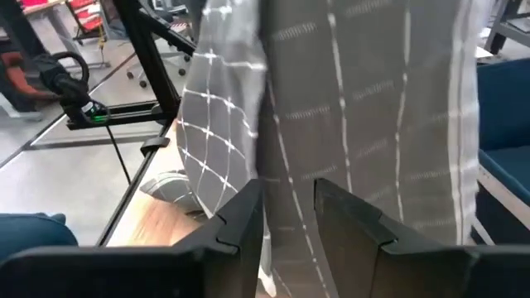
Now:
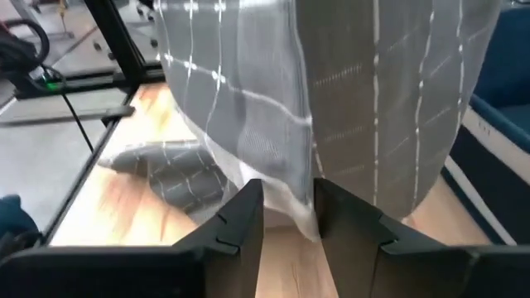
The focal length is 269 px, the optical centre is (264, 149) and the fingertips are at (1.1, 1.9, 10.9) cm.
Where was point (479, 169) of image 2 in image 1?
[492, 219]
